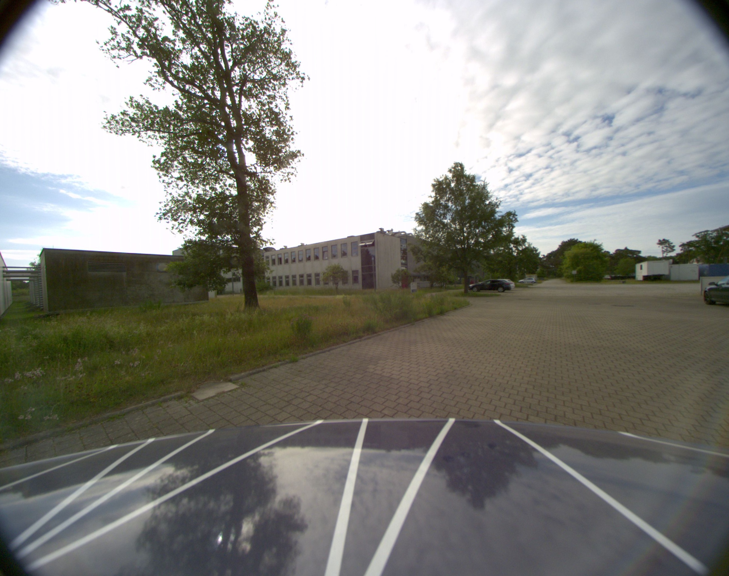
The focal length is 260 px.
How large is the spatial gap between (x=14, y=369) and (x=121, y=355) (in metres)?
1.34

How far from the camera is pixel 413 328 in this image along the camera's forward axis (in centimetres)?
855

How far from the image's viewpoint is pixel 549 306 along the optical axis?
15.4 metres

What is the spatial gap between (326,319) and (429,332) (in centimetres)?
372

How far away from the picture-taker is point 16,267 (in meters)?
21.7

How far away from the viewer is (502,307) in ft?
48.6

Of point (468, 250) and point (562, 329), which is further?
point (468, 250)

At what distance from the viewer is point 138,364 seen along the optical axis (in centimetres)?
461

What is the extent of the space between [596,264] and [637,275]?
8.99 meters

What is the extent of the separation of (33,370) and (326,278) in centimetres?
2883

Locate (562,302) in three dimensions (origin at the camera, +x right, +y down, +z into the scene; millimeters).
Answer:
(13371, 816, 17421)

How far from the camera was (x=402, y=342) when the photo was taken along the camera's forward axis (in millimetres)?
6864

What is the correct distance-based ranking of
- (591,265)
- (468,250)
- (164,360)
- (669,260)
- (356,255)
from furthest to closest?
(591,265), (669,260), (356,255), (468,250), (164,360)

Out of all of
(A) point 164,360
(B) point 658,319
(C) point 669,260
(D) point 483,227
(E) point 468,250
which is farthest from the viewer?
(C) point 669,260

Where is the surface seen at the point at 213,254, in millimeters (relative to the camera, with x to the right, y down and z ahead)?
(-7135, -1711, 11956)

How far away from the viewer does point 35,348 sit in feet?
17.4

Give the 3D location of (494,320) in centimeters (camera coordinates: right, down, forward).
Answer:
(507, 118, 1013)

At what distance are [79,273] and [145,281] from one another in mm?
3227

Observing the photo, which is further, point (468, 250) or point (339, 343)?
point (468, 250)

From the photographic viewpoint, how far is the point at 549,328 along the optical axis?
27.9 feet

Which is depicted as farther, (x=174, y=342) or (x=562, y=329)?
(x=562, y=329)

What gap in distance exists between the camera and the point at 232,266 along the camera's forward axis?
12156 mm

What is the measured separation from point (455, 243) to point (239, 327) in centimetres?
2028
